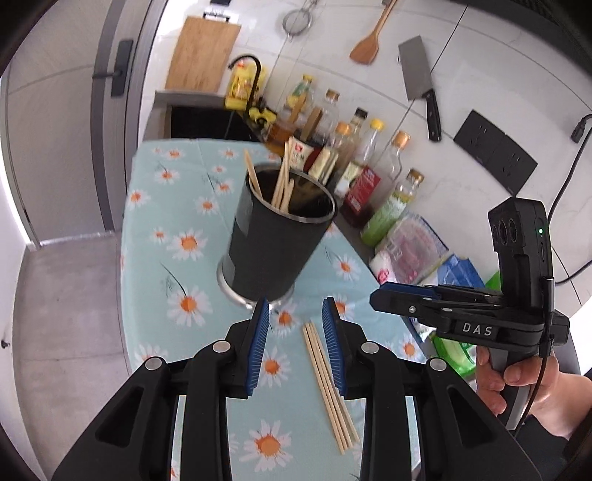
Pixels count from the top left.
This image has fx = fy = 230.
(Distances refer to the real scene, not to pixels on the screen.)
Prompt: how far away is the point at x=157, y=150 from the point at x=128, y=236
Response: I get 0.308m.

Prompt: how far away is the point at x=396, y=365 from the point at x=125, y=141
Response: I get 1.282m.

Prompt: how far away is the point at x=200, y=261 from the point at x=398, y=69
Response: I get 0.625m.

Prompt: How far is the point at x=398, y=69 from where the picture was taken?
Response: Looks like 0.404m.

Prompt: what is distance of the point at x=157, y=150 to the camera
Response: Roughly 0.472m from the viewpoint.

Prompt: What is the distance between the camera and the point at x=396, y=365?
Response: Approximately 0.067m.

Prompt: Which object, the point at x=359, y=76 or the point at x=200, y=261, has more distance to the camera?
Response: My answer is the point at x=359, y=76.

